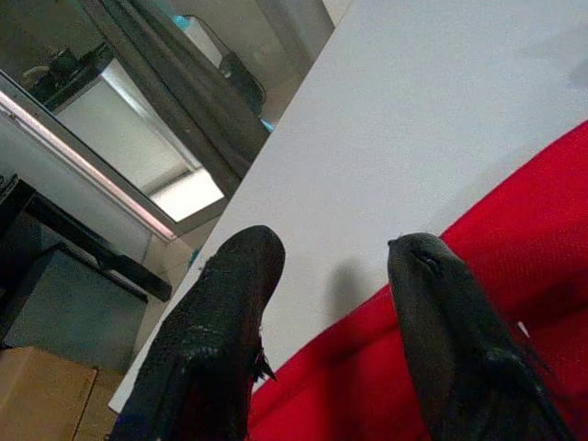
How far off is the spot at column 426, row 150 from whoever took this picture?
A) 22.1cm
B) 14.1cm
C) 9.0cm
A)

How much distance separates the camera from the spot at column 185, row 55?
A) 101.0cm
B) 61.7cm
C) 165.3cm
A)

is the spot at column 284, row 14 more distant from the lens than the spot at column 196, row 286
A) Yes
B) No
A)

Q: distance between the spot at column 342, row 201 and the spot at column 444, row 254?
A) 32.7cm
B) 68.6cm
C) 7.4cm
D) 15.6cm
D)

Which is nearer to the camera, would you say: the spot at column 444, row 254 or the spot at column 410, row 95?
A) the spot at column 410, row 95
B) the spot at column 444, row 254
B)

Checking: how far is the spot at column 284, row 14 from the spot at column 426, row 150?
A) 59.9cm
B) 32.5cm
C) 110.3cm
C)

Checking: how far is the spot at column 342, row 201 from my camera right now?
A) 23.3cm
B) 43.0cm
A)

